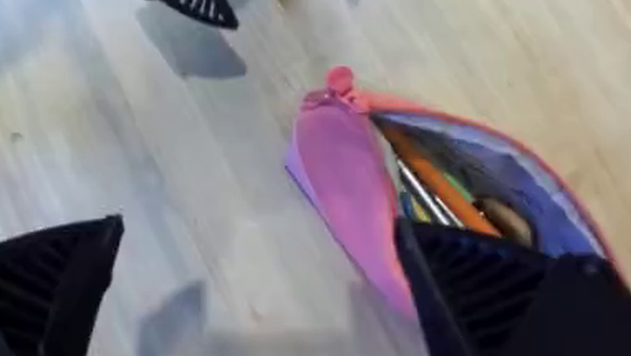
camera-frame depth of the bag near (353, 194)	0.391 meters
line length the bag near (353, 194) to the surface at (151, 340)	0.171 meters
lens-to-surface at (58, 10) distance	0.444 meters
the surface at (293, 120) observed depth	0.448 meters
